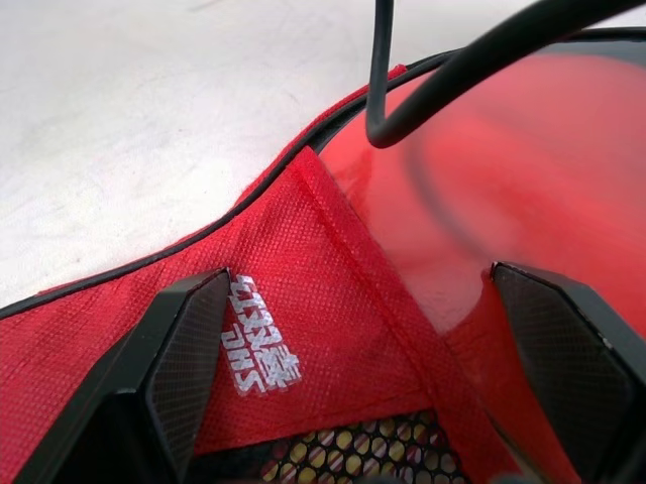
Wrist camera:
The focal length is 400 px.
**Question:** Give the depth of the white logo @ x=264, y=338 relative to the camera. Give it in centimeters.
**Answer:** Its depth is about 9.4cm.

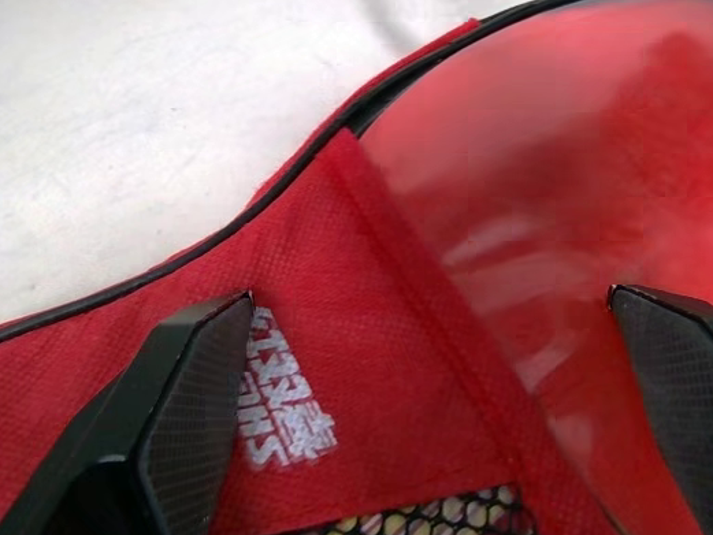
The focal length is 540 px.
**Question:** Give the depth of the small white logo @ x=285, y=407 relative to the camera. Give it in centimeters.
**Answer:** Its depth is about 9.4cm.

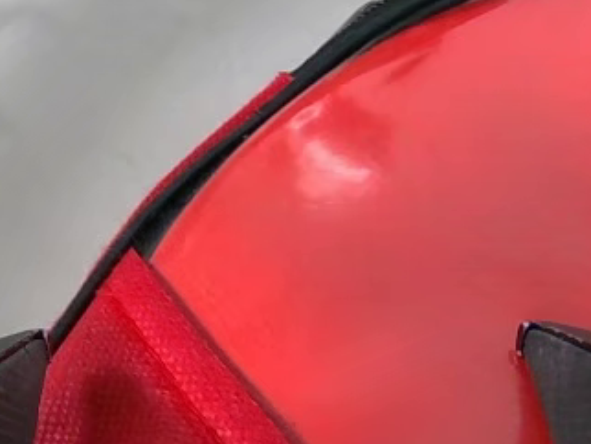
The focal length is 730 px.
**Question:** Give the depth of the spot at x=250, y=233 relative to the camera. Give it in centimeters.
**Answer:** Its depth is about 12.9cm.

